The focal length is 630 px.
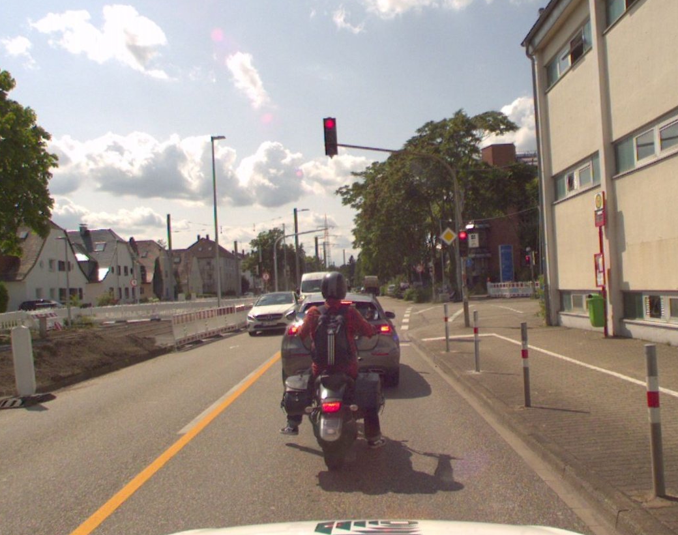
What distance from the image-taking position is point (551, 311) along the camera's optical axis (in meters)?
18.2

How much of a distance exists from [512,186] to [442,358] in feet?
126

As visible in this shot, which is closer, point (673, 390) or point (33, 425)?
point (673, 390)

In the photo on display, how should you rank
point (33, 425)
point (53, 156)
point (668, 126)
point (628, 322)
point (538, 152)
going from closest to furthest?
1. point (33, 425)
2. point (668, 126)
3. point (628, 322)
4. point (538, 152)
5. point (53, 156)

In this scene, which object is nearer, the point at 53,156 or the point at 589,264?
the point at 589,264

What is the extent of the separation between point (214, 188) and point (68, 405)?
2069 centimetres

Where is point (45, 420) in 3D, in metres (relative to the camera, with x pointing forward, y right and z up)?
(8.18, -3.76, -1.95)

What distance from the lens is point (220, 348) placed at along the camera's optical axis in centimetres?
1776

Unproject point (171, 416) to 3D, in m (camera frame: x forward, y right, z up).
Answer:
(7.66, -2.01, -1.78)

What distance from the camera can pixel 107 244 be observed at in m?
79.0

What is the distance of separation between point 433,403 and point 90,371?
798 centimetres

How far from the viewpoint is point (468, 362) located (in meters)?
11.1

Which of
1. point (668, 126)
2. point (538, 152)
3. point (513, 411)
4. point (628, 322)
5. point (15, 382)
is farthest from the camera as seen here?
point (538, 152)

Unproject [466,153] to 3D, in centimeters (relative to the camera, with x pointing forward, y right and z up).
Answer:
(5748, 1164, 1021)

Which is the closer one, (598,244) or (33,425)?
(33,425)

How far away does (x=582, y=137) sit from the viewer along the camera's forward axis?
15557 mm

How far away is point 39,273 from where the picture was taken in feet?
197

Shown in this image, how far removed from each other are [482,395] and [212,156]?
921 inches

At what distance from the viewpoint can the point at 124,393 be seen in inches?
398

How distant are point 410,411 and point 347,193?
217 ft

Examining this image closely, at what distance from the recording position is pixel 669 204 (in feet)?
37.5

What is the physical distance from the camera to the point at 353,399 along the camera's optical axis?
536cm

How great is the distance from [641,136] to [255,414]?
11.0m
